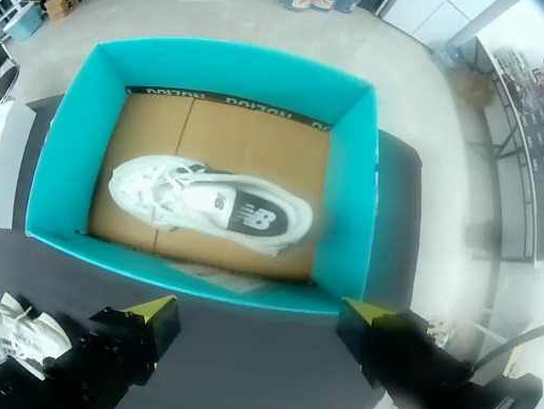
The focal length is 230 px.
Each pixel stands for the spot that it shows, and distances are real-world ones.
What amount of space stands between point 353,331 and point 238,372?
1.102ft

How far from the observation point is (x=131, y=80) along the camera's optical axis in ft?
0.97

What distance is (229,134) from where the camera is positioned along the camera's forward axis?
360mm

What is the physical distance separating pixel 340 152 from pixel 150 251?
336mm

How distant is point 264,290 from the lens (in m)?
0.25

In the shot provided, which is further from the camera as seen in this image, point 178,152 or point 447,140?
point 447,140

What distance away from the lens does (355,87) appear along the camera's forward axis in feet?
0.86

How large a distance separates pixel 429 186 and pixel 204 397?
2.150 ft

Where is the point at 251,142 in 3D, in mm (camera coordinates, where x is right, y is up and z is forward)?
(-34, 103, 365)

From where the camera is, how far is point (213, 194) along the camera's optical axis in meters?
0.26

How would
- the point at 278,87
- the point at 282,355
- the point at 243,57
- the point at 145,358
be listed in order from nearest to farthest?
the point at 145,358 → the point at 243,57 → the point at 278,87 → the point at 282,355

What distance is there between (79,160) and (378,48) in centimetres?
73.2

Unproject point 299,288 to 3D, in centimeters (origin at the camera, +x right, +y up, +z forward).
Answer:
(3.8, -11.6, 29.5)

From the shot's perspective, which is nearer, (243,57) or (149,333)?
(149,333)

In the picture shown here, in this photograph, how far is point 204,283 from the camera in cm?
21.8

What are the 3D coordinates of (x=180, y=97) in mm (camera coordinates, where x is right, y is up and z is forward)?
(-161, 195, 350)

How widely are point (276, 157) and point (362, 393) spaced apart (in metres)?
0.54

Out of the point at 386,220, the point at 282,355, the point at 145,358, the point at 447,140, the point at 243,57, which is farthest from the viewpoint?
the point at 447,140

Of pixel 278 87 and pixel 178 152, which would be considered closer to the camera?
pixel 278 87

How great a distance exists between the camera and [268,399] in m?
0.31

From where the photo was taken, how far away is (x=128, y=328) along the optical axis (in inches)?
2.21

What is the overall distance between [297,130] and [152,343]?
14.77 inches

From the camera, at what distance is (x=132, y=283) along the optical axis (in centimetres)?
30.2
